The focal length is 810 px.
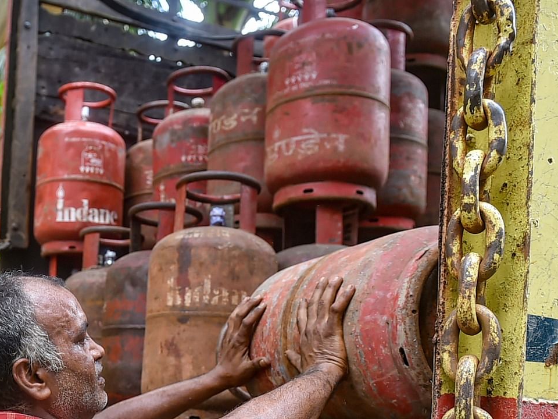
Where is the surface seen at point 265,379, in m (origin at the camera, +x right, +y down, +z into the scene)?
(-0.04, 0.52, 2.48)

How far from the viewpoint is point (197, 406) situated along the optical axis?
3282 millimetres

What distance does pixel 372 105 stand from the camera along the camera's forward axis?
160 inches

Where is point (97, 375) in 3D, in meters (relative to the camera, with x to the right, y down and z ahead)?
(-0.46, 0.42, 2.06)

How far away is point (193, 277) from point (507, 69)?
2.32 metres

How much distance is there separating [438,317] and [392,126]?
3214mm

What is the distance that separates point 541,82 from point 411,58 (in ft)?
12.6

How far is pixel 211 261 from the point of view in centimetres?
353

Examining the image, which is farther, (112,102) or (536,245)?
(112,102)

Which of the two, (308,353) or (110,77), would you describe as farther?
(110,77)

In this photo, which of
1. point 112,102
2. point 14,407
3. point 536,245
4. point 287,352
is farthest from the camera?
point 112,102

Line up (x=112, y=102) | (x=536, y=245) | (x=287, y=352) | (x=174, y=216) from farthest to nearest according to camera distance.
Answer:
(x=112, y=102) → (x=174, y=216) → (x=287, y=352) → (x=536, y=245)

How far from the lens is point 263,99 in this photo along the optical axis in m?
4.72

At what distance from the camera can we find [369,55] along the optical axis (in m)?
4.08

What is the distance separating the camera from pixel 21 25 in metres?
6.38

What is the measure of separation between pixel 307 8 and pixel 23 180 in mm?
2950

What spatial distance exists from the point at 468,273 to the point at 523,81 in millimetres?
384

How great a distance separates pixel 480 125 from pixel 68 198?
4.87 meters

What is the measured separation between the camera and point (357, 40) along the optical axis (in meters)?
4.07

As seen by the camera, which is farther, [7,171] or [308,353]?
[7,171]

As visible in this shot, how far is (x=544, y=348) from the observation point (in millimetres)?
1436

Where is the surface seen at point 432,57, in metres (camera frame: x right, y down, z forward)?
(0.99, -0.99, 5.23)

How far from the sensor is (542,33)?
1471mm
